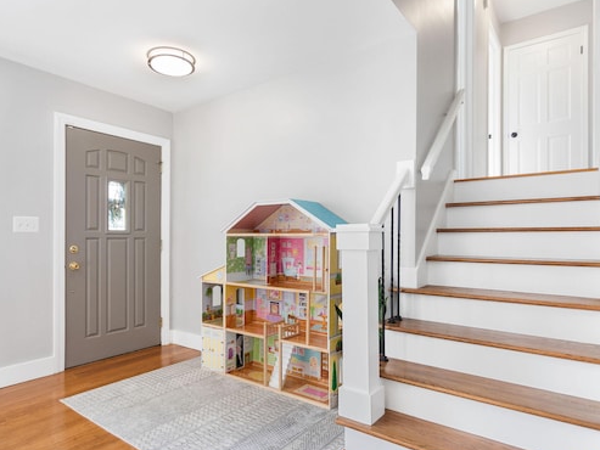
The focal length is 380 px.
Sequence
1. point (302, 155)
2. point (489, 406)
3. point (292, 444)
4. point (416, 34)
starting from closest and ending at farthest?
point (489, 406) → point (292, 444) → point (416, 34) → point (302, 155)

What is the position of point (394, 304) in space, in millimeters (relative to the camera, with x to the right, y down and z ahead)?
(604, 511, 2441)

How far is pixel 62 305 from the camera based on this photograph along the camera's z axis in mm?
3045

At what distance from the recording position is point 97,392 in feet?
8.53

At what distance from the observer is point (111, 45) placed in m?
2.65

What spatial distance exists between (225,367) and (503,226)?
2.24 metres

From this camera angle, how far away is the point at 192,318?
3710mm

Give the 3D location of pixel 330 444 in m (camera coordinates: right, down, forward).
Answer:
(0.16, 1.15, 1.96)

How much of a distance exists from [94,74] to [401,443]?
11.0 ft

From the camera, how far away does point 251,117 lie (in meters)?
3.39

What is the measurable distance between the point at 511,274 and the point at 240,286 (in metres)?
1.88

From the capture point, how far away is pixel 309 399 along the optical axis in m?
2.50

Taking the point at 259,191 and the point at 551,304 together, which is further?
the point at 259,191

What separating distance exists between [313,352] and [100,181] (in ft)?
7.65

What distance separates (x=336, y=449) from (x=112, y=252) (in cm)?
256

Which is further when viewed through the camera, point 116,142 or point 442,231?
point 116,142

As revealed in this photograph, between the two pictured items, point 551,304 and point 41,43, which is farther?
point 41,43

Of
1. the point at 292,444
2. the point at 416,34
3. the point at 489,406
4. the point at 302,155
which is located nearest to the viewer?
the point at 489,406

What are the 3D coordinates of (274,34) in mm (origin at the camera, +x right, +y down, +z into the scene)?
(-174, -1276, 2599)

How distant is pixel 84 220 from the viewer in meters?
3.21

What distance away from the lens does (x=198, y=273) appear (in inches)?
144

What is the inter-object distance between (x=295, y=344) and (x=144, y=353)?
1746 mm

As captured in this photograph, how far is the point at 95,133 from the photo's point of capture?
329cm
